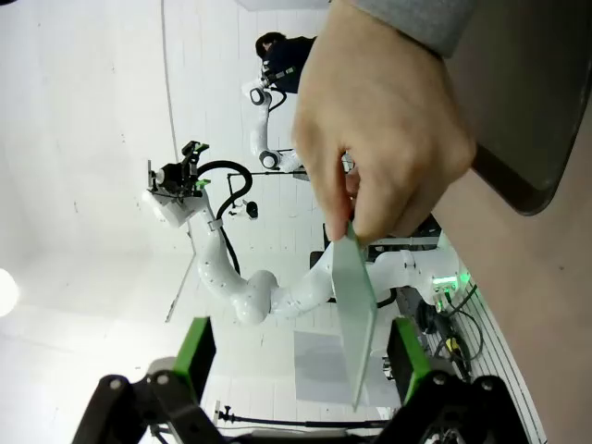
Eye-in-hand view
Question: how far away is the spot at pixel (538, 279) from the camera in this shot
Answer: The depth is 40.3 cm.

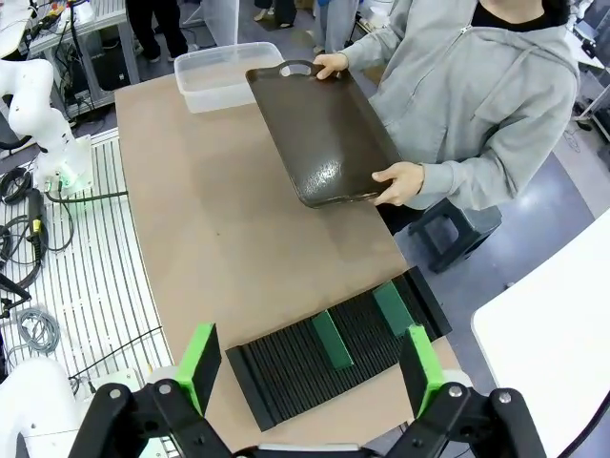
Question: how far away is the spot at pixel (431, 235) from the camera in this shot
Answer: The depth is 188.4 cm.

